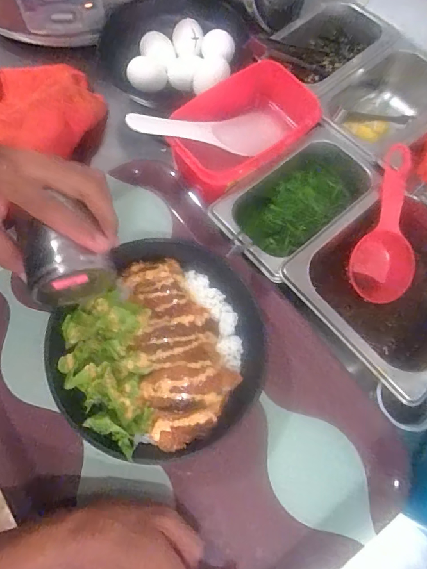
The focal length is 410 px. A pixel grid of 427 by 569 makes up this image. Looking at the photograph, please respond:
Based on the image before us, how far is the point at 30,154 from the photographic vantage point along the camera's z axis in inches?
11.05

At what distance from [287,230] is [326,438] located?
20.8 cm

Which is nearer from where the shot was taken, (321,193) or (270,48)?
(321,193)

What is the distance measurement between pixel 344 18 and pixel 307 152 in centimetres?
22.4

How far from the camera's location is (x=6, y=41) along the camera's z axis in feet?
1.765

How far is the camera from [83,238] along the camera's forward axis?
27.4 cm

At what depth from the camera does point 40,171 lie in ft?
0.912

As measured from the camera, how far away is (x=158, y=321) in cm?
36.0

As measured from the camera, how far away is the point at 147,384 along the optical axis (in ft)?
1.105

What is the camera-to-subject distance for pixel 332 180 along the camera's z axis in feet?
1.490

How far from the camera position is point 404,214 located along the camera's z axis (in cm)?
41.4

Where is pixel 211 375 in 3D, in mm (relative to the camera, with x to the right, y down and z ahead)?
(-3, 74, 342)

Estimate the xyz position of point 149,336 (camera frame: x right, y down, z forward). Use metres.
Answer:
(-0.058, 0.045, 0.357)

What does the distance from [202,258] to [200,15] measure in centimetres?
35.6

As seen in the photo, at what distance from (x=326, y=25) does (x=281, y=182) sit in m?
0.256

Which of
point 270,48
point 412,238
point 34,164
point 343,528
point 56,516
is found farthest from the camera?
point 270,48

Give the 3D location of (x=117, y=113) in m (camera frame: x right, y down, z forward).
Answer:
(-0.140, -0.249, 0.566)

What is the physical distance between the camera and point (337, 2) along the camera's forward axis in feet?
1.692

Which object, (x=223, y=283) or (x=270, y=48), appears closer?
(x=223, y=283)

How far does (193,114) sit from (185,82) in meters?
0.090

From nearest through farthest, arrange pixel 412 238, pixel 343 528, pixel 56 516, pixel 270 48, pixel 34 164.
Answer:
1. pixel 34 164
2. pixel 56 516
3. pixel 343 528
4. pixel 412 238
5. pixel 270 48

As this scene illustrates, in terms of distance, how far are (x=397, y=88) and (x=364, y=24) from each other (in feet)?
0.303

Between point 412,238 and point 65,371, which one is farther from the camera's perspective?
point 412,238
